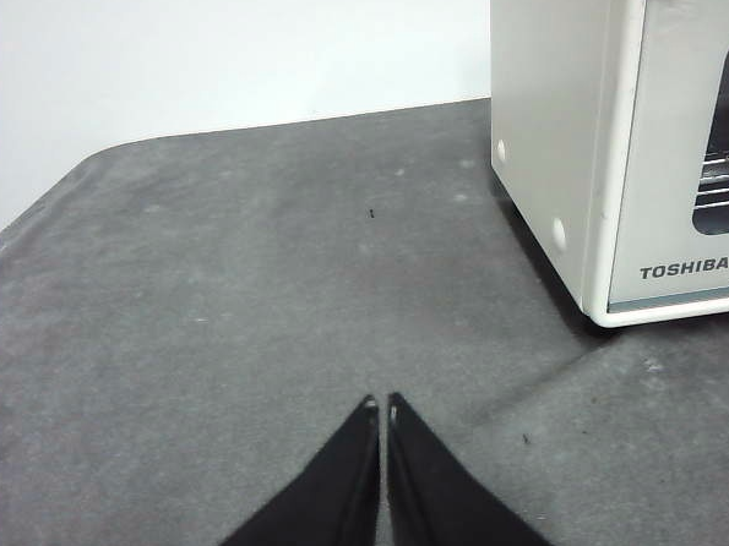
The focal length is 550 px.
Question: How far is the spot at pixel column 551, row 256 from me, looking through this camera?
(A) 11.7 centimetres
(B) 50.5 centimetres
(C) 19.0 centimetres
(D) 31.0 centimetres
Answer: D

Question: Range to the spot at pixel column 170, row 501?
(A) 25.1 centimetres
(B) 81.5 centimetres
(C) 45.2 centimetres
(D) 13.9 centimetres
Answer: A

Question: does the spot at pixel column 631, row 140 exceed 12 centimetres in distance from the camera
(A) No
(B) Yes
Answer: B

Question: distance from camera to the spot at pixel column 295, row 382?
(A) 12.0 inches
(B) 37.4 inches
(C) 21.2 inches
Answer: A

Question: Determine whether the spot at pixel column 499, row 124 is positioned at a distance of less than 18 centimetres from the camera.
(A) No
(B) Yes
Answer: A

